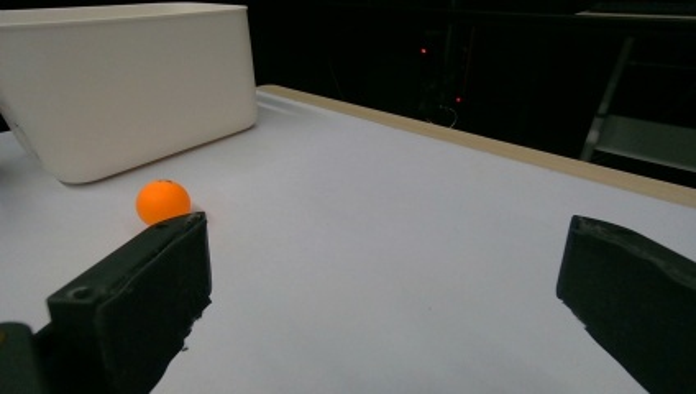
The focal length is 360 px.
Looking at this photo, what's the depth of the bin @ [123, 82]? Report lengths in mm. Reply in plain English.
Roughly 342 millimeters.

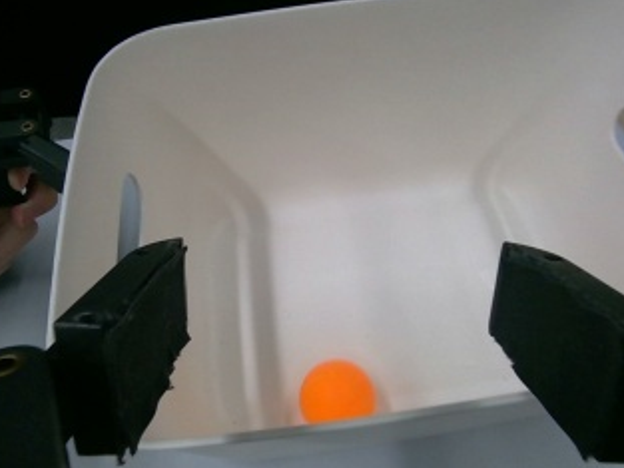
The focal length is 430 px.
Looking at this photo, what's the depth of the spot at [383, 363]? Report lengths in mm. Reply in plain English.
Roughly 265 millimeters.

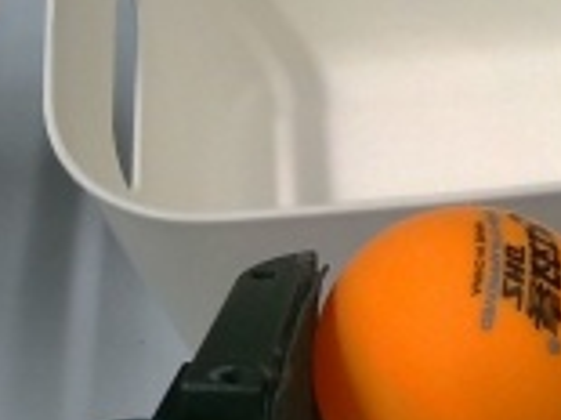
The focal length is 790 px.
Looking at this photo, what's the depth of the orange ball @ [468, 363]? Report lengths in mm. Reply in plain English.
Roughly 69 millimeters.

